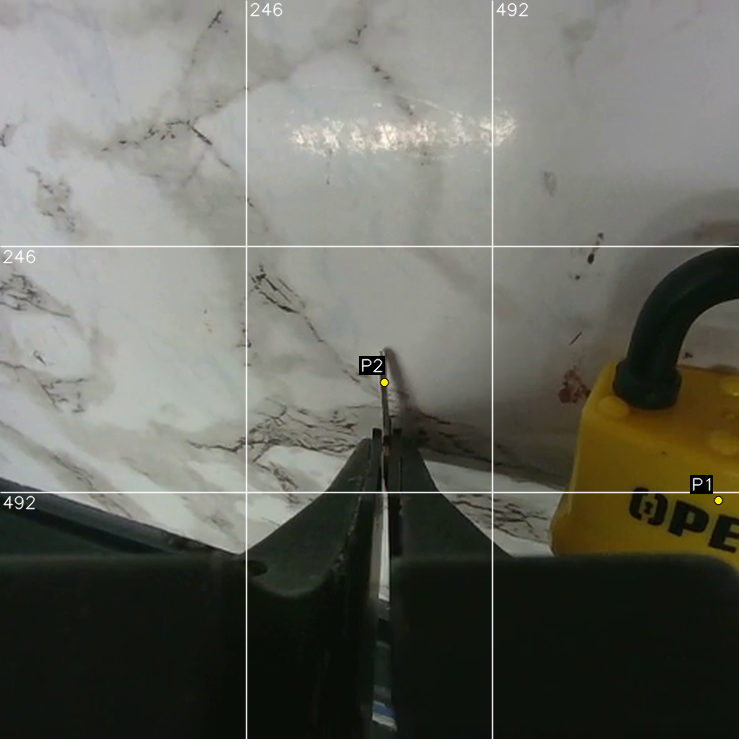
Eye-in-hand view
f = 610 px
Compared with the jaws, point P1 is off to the right.
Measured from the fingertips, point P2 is 2.0 centimetres away.
